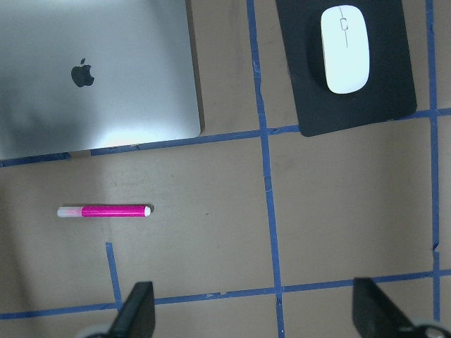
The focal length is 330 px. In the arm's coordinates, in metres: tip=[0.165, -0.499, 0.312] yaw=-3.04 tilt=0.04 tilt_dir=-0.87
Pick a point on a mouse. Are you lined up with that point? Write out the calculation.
Mouse: at (343, 26)
Where the gripper would land: (240, 191)
Offset right in the picture ≈ 0.135 m
Offset up in the picture ≈ 0.215 m
Picture right, in the arm's axes = (cos(yaw), sin(yaw)) = (cos(-3.04), sin(-3.04)) = (-0.995, -0.101)
Picture up, in the arm's axes = (-sin(yaw), cos(yaw)) = (0.101, -0.995)
Move = offset right × picture right + offset up × picture up = 0.135 × (-0.995, -0.101) + 0.215 × (0.101, -0.995) = (-0.113, -0.228) m
Goal = tip + move = (0.165, -0.499) + (-0.113, -0.228) = (0.052, -0.727) m
Distance to move = √((-0.113)² + (-0.228)²) = 0.254 m
Lined up (within 0.02 m)? 0.254 ≥ 0.02, so no
